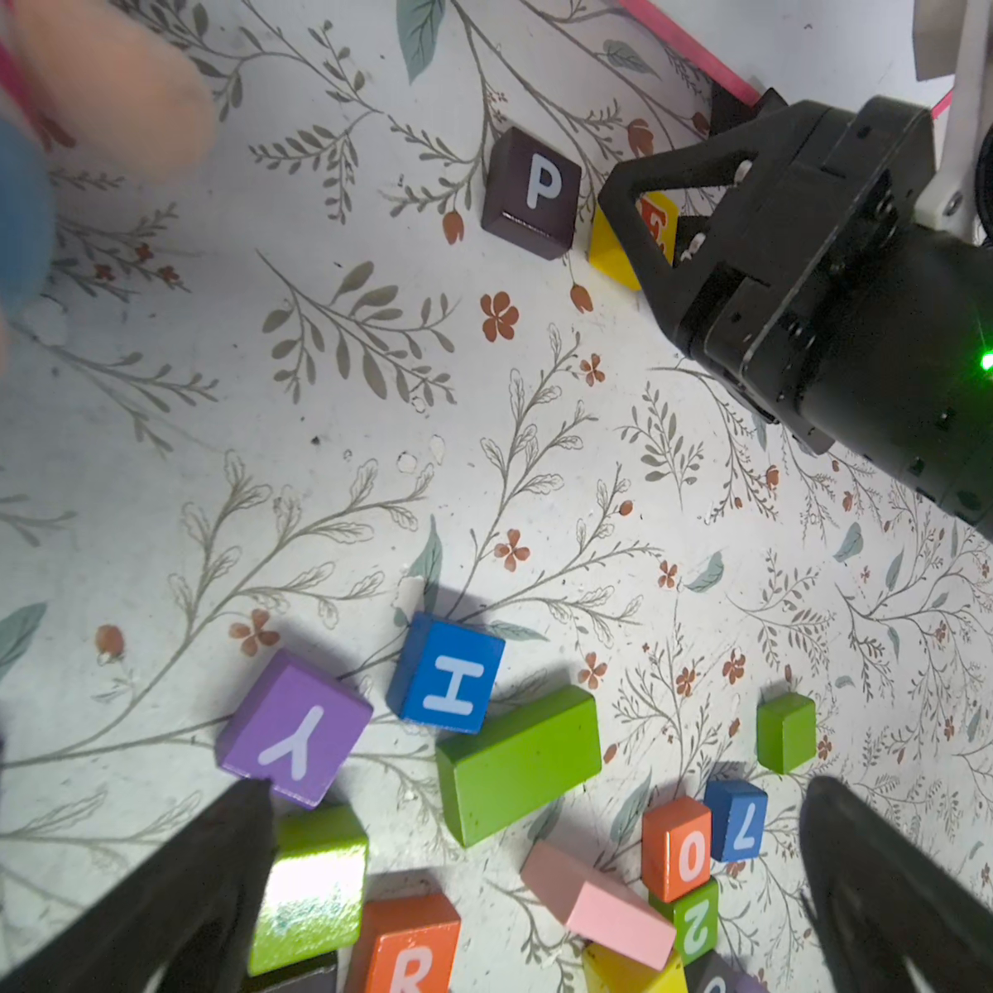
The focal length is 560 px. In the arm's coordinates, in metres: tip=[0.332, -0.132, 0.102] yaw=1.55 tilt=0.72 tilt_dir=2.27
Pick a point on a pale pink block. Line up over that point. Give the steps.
Pale pink block: at (597, 908)
Spot straight below the gripper: (382, 658)
Gap right in the image ≈ 0.066 m
Gap up in the image ≈ -0.086 m
Image right, in the arm's axes = (cos(yaw), sin(yaw)) = (cos(1.55), sin(1.55)) = (0.021, 1.000)
Image up, in the arm's axes = (-sin(yaw), cos(yaw)) = (-1.000, 0.021)
Move = gap right * image right + gap up * image up = 0.066 * (0.021, 1.000) + (-0.086) * (-1.000, 0.021) = (0.087, 0.064) m
New position = tip + move = (0.332, -0.132) + (0.087, 0.064) = (0.419, -0.068) m
Distance to move = sqrt(0.087^2 + 0.064^2) = 0.108 m
Already lined up (within 0.02 m)? 0.108 >= 0.02, so no
